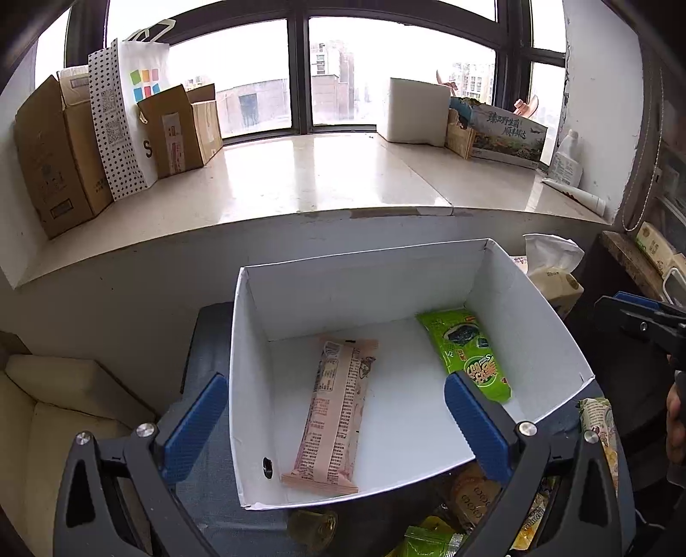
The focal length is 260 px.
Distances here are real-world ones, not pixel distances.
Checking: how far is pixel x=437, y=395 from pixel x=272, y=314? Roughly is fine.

approximately 21 centimetres

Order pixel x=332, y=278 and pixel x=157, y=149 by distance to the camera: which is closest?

pixel x=332, y=278

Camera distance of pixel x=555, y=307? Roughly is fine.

approximately 29 centimetres

